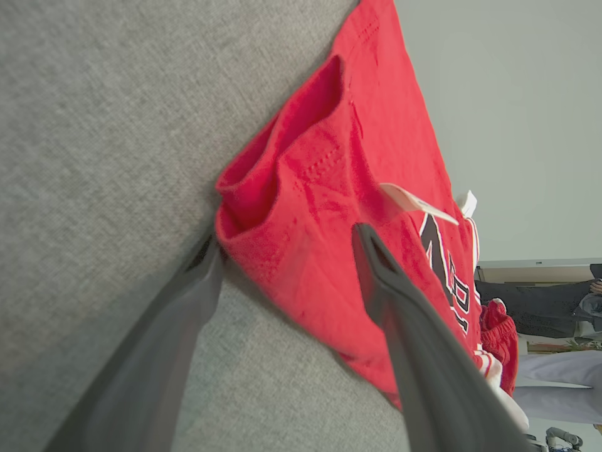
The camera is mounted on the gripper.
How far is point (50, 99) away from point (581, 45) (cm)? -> 74.8
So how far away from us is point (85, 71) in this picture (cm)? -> 6.5
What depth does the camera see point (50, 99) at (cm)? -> 6.1
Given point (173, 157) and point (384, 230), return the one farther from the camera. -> point (384, 230)
